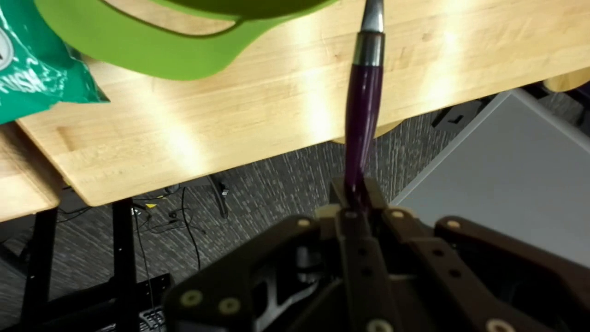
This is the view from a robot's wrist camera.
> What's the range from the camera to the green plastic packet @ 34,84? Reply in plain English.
The distance from the camera to the green plastic packet @ 34,84 is 7.5 inches.
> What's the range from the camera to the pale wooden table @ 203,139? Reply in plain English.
The distance from the camera to the pale wooden table @ 203,139 is 12.5 inches.
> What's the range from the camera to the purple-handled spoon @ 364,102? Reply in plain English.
The distance from the camera to the purple-handled spoon @ 364,102 is 6.0 inches.
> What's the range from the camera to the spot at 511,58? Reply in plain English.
The distance from the camera to the spot at 511,58 is 15.3 inches.
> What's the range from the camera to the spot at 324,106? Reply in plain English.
The distance from the camera to the spot at 324,106 is 13.4 inches.
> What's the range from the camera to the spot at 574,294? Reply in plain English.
The distance from the camera to the spot at 574,294 is 3.5 inches.
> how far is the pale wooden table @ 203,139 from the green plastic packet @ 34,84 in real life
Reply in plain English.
The distance separating the green plastic packet @ 34,84 and the pale wooden table @ 203,139 is roughly 5.6 inches.
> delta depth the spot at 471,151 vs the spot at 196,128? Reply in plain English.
How much farther the spot at 471,151 is than the spot at 196,128 from the camera: 61.9 inches.
